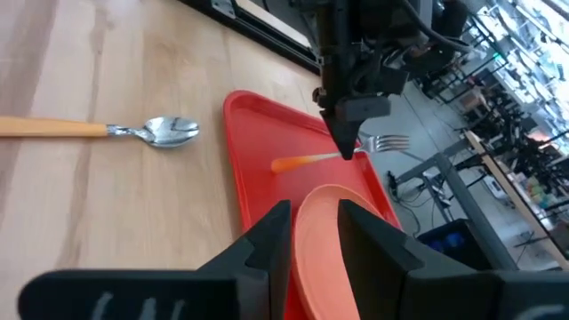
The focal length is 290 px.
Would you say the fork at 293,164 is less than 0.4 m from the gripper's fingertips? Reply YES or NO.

YES

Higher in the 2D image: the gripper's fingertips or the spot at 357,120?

the spot at 357,120

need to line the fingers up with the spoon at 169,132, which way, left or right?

left

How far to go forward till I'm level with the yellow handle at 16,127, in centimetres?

12.7 cm

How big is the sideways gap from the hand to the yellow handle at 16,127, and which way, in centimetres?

left 22.4 cm

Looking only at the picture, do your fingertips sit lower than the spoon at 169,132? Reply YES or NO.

YES

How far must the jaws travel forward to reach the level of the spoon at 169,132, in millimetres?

209 mm

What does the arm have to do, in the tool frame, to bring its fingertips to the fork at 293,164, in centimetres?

right 0.1 cm, down 9.6 cm and forward 29.1 cm

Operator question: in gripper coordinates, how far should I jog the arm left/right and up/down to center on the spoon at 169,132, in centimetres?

left 13.6 cm and down 2.7 cm

